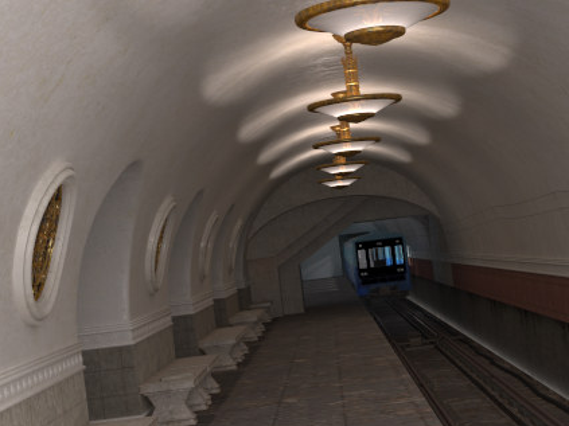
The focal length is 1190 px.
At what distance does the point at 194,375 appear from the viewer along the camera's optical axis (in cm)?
1370

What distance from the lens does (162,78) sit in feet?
33.7

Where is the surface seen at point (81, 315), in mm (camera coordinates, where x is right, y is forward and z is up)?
(-2226, 13276, -1128)

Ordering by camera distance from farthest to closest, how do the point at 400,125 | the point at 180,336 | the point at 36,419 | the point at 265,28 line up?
the point at 400,125 > the point at 180,336 > the point at 265,28 > the point at 36,419

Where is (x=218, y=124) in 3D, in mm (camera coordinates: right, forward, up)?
(-801, 14774, 1087)

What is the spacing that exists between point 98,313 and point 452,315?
74.0 ft

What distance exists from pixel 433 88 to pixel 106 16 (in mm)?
9026

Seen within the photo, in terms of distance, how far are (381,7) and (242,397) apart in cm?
885

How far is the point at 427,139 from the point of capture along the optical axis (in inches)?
863

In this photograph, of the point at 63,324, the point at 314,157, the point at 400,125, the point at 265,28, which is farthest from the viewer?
the point at 314,157

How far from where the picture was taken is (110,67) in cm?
864

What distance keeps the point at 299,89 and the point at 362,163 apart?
601 cm

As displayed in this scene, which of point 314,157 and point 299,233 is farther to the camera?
point 299,233

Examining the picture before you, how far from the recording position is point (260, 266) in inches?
1316

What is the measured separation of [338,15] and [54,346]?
3.85 meters

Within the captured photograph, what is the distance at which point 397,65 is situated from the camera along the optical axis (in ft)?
48.8

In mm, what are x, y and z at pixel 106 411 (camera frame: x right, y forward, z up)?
(-1946, 13226, -2193)

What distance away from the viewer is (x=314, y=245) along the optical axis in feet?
112

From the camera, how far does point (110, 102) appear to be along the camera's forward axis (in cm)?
934

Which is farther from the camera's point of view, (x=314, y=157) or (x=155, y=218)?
(x=314, y=157)

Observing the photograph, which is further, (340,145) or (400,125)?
(400,125)

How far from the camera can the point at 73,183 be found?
359 inches

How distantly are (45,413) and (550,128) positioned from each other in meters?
7.34
